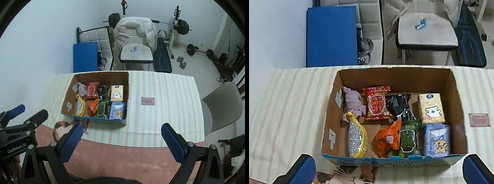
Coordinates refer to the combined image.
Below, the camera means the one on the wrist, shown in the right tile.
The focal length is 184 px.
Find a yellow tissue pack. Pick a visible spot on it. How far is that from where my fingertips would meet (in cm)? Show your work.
Where the fingertips would meet: at (387, 149), depth ≈ 13.1 cm
Yellow tissue pack: at (431, 108), depth ≈ 50.0 cm
Ahead = object depth - fingertip depth = 50.0 - 13.1 = 36.9 cm
Right of the fingertips ≈ 12.1 cm
Down from the fingertips ≈ -1.5 cm
Total distance = √(ahead² + right² + down²) = √(36.9² + 12.1² + (-1.5)²) = 38.9 cm
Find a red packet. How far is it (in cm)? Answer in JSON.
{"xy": [376, 103], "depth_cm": 53.2}
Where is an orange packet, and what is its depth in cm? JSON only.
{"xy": [386, 139], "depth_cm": 44.8}
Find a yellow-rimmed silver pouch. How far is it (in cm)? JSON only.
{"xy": [356, 139], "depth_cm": 47.1}
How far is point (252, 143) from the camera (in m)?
0.513
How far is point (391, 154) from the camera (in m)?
0.484
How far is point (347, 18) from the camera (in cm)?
95.1
